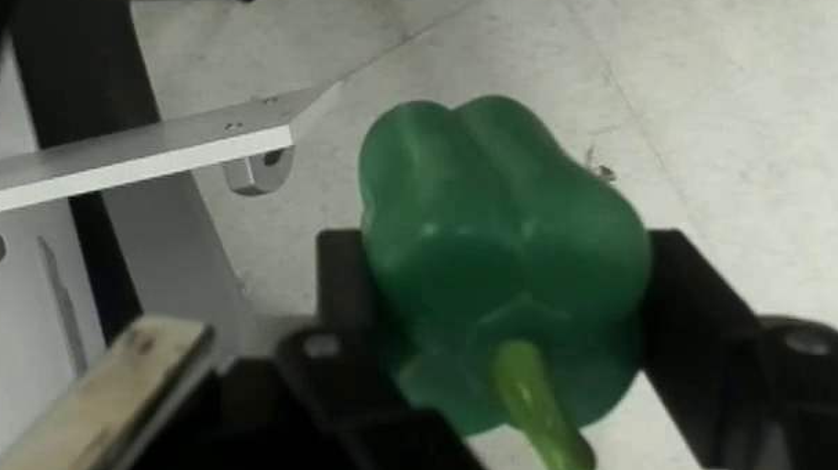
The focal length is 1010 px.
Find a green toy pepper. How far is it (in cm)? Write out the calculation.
Pixel: (501, 209)
Edges: (373, 277), (651, 259)
Size in pixels = sqrt((651 - 373)^2 + (277 - 259)^2) = 279 px
Real size: about 4.1 cm
Distance from the camera = focal length * real size / size in pixels = 1010 * 4.1 / 279 = 14.8 cm
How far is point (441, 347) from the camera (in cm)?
14.7
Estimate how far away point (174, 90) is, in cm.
125.5
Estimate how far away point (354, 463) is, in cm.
9.5
